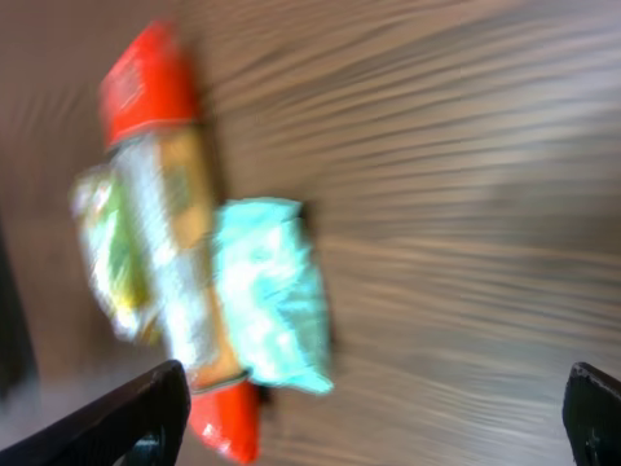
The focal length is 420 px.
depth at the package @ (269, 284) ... 10.7 in
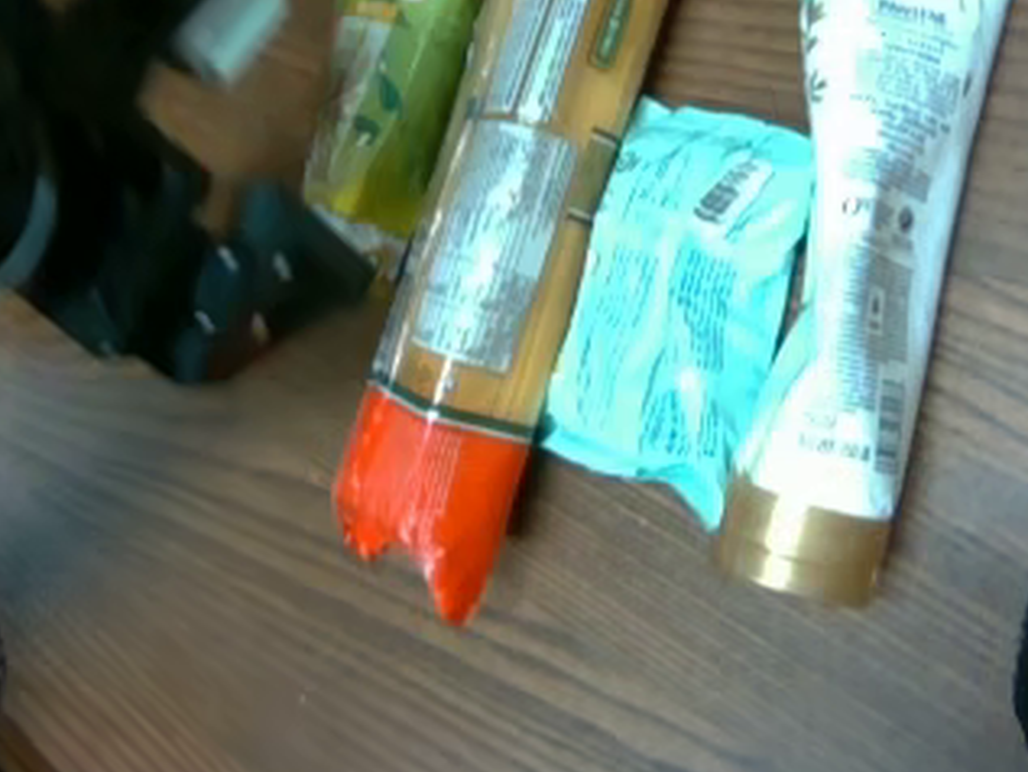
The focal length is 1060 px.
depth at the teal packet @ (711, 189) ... 13.3 in
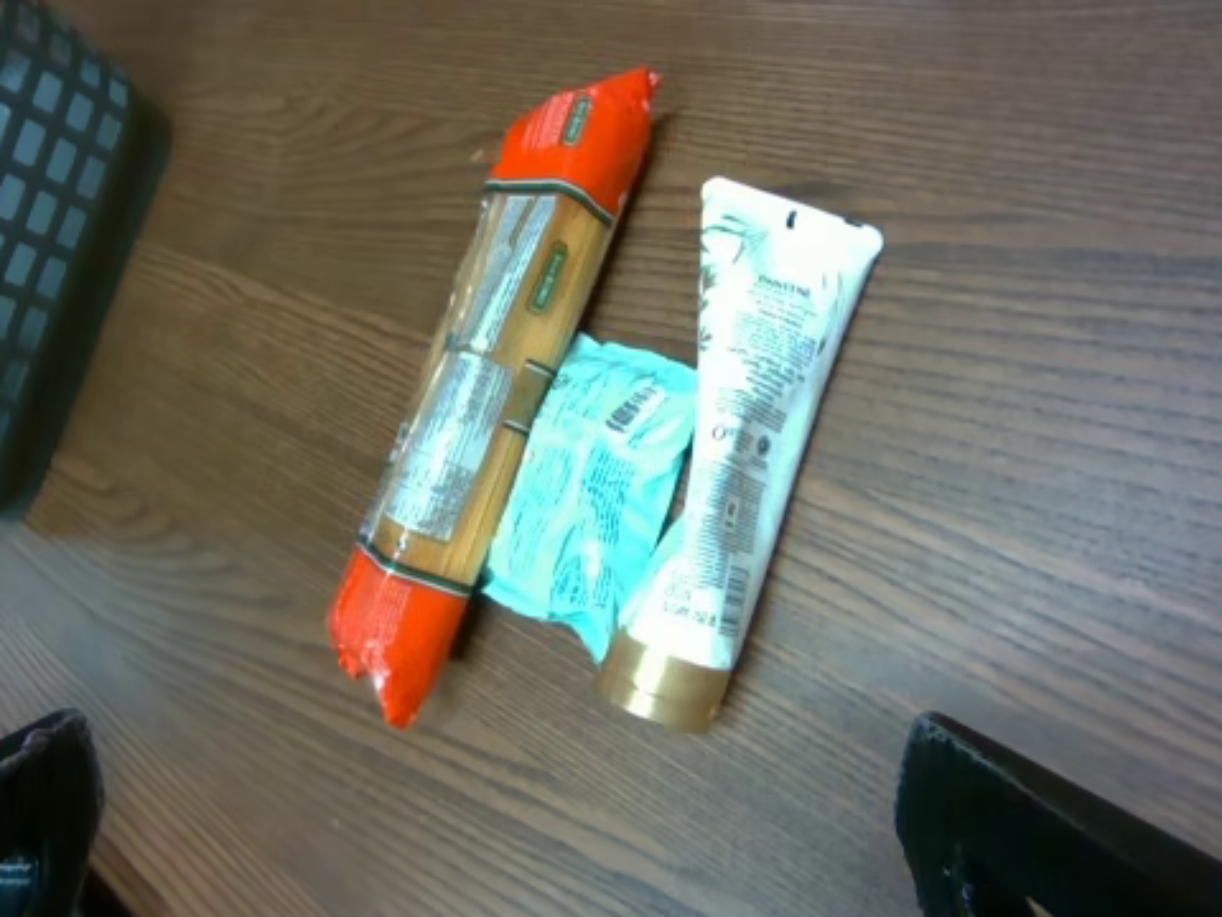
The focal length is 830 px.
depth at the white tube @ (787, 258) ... 12.4 in
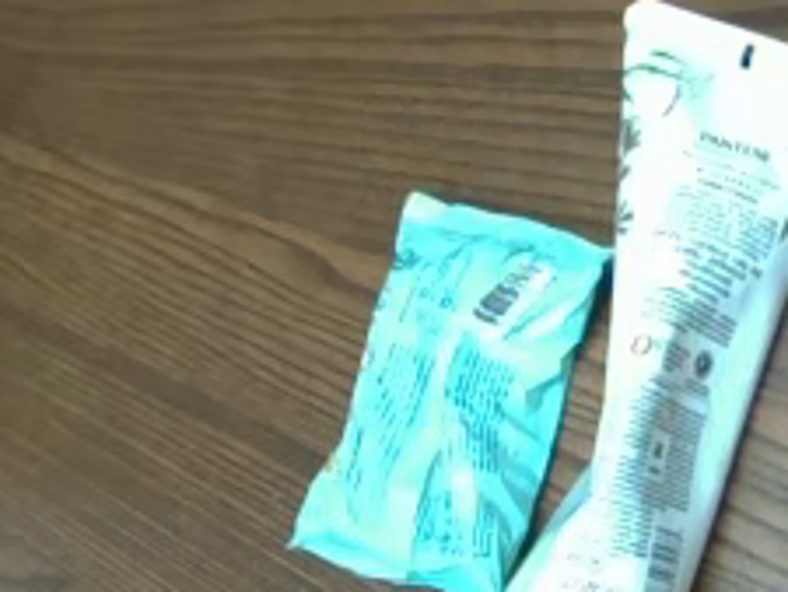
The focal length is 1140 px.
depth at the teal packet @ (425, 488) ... 13.8 in
